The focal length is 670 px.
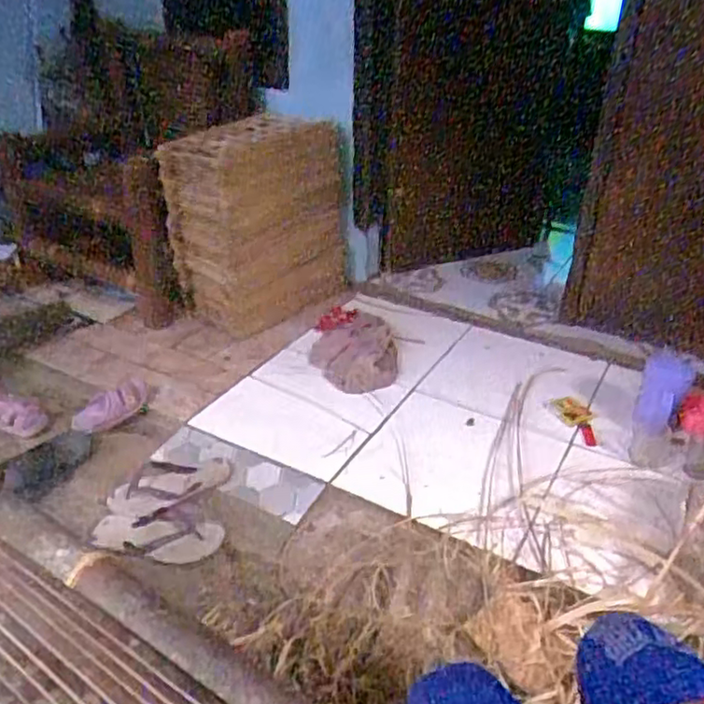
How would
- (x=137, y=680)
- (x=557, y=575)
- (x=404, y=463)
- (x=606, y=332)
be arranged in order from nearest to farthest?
(x=137, y=680) < (x=557, y=575) < (x=404, y=463) < (x=606, y=332)

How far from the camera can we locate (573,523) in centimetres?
127.5

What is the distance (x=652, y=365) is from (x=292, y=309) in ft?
3.274

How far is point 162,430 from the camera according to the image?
158.7 cm

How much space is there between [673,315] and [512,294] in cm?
57.2

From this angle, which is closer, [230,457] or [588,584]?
[588,584]

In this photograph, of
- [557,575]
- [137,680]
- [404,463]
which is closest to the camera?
[137,680]

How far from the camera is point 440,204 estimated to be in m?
2.003

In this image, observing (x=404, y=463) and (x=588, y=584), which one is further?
(x=404, y=463)

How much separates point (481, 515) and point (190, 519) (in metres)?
0.577

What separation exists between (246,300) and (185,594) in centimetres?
88.5

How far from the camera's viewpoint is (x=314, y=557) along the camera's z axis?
4.259 feet

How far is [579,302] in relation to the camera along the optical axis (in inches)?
69.00

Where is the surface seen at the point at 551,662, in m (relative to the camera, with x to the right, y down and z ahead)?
(0.304, 0.473, 1.016)

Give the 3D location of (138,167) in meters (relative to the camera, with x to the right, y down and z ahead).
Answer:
(-0.558, -0.482, 1.743)

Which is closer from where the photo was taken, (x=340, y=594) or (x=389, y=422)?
(x=340, y=594)

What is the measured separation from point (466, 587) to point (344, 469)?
13.83 inches

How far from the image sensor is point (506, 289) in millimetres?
2161

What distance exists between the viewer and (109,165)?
5.766 ft

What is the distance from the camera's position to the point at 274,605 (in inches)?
47.12

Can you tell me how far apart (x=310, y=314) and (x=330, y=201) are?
36.9cm

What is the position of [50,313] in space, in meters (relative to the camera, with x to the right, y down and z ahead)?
(-0.854, -0.110, 1.892)

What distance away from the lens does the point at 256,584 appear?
1.240 meters
